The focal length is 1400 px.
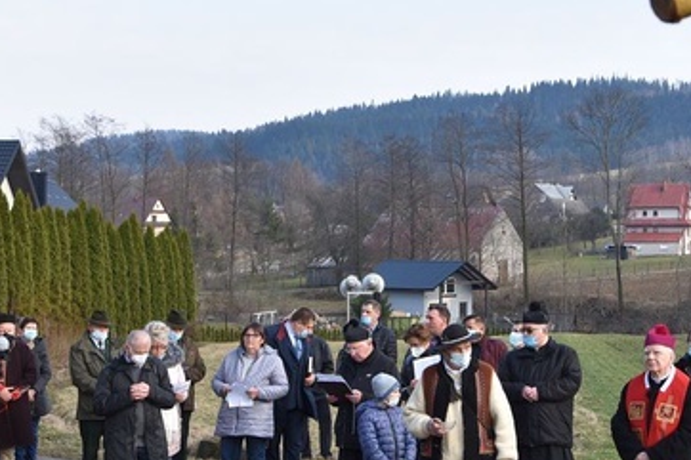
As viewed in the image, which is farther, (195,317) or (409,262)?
(409,262)

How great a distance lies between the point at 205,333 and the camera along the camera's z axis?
45723 mm

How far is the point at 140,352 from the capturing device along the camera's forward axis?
1148 centimetres

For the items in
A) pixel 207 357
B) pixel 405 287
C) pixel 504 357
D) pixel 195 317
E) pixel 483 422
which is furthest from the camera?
pixel 405 287

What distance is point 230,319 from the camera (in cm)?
6351

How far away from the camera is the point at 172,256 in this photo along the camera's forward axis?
141 feet

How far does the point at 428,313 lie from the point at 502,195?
198 feet

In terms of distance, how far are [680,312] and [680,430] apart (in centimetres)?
4731

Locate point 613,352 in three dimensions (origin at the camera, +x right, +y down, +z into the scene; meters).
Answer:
(7.00, 3.20, 36.31)

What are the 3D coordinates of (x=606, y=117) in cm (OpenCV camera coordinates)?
(1309, -565, 6963)

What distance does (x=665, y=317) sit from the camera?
53.7m

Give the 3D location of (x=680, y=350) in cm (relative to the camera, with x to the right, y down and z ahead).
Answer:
(891, 321, 3689)

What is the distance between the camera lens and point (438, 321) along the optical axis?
13.0 meters

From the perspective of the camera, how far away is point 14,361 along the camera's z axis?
14.4 meters

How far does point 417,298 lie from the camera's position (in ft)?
207

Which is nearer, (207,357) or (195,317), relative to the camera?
(207,357)

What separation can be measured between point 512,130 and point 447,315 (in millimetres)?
59240

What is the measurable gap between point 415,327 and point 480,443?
3.01 meters

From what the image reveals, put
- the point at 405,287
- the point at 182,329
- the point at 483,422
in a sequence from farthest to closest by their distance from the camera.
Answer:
the point at 405,287
the point at 182,329
the point at 483,422

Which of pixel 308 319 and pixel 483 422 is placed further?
pixel 308 319

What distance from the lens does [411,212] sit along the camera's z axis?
3103 inches

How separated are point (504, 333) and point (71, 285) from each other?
17.9 meters

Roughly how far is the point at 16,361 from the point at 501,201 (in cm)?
6392
